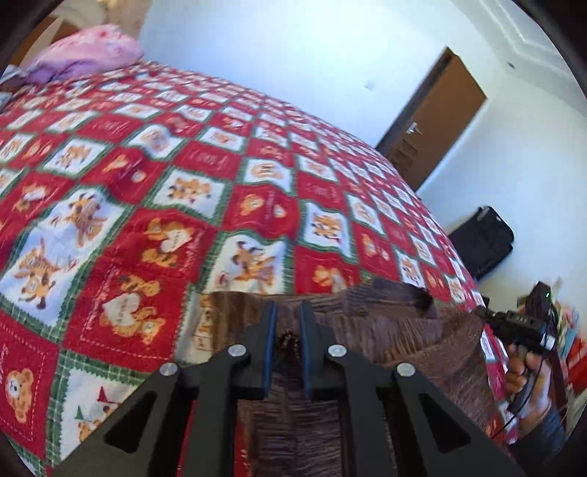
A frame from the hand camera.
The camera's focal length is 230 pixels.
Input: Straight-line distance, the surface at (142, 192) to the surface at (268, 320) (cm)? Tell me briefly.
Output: The estimated distance from the surface at (268, 320) to the surface at (142, 192) is 21.1 centimetres.
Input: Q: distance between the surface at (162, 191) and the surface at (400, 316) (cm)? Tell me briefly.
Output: Straight-line distance, the surface at (162, 191) to the surface at (400, 316): 31.5 centimetres.
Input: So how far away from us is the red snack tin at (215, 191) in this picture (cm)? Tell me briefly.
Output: This image doesn't seem to have a red snack tin in it.
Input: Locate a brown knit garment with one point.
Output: (404, 330)
